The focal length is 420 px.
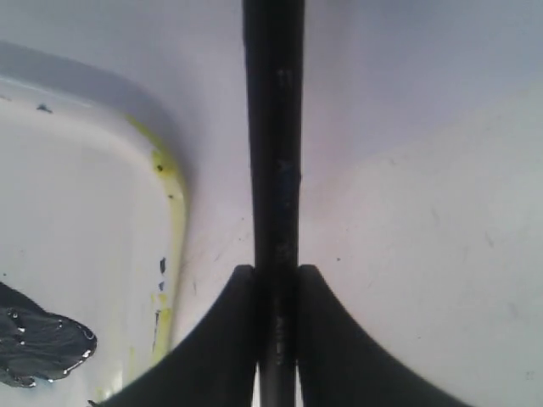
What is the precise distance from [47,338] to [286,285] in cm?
14.6

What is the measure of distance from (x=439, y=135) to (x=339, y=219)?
0.133 ft

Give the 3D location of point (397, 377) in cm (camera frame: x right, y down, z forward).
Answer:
(2.0, 3.1, 6.7)

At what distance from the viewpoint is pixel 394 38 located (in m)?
0.11

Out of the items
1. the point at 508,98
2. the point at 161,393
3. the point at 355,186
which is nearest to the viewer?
the point at 161,393

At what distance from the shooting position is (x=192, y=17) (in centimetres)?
11.1

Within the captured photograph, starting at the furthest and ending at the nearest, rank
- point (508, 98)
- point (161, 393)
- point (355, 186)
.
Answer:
point (355, 186), point (508, 98), point (161, 393)

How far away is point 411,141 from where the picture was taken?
0.12 metres

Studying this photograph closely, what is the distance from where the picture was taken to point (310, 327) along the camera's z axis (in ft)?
0.29

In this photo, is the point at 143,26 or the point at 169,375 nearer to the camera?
the point at 169,375

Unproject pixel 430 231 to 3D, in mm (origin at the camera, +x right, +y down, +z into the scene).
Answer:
(52, 15, 136)

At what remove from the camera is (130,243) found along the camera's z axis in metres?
0.15

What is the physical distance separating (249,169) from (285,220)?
42mm

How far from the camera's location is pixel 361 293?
15.4 centimetres

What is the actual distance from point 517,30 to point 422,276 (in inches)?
3.24

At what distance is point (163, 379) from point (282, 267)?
39 millimetres

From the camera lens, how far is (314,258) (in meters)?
0.15

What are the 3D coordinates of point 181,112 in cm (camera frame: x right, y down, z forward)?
(-2.7, -2.2, 12.6)

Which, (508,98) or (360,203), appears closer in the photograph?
(508,98)

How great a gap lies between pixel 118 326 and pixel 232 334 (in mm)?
120

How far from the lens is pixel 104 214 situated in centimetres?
14.8

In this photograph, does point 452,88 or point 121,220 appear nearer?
point 452,88

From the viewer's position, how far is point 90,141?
0.426 ft
